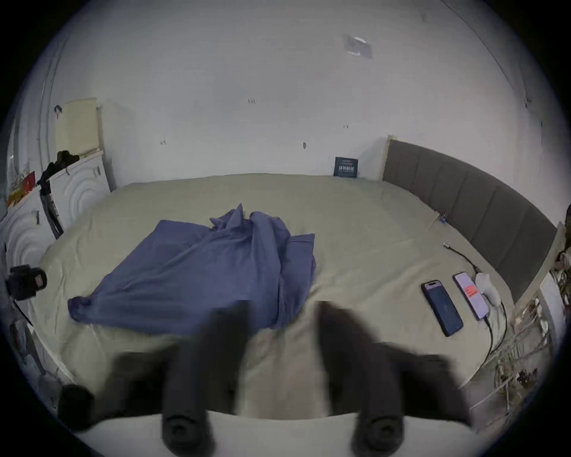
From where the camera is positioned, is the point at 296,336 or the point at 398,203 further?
the point at 398,203

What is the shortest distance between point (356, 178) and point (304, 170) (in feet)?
1.221

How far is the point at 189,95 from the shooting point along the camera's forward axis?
732 millimetres

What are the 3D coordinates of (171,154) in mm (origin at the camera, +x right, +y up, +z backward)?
(-793, 516, -926)

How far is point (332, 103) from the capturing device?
848mm

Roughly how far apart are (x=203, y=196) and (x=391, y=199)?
0.866 metres

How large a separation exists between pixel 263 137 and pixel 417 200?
0.943 meters

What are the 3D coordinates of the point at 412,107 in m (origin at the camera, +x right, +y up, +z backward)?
(0.963, 0.923, -0.818)

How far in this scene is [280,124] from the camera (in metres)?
0.914

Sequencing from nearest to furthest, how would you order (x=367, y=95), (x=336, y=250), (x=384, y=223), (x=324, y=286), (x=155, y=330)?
1. (x=155, y=330)
2. (x=324, y=286)
3. (x=336, y=250)
4. (x=384, y=223)
5. (x=367, y=95)

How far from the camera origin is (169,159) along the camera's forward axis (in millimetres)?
942

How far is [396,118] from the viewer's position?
0.882 meters

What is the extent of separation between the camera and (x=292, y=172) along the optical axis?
3.564 feet

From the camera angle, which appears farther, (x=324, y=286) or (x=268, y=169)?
(x=268, y=169)

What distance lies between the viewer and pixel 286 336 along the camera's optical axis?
23.1 centimetres

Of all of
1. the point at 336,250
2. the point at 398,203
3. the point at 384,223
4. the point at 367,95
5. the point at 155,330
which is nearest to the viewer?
the point at 155,330

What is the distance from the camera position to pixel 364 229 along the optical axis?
0.484 meters

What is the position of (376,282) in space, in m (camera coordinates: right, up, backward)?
(0.195, -0.116, -0.320)

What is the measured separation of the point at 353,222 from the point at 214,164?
0.937m

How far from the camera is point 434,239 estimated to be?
440 mm

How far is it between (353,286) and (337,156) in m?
0.973

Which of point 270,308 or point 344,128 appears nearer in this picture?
point 270,308

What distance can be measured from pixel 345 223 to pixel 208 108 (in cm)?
103.2
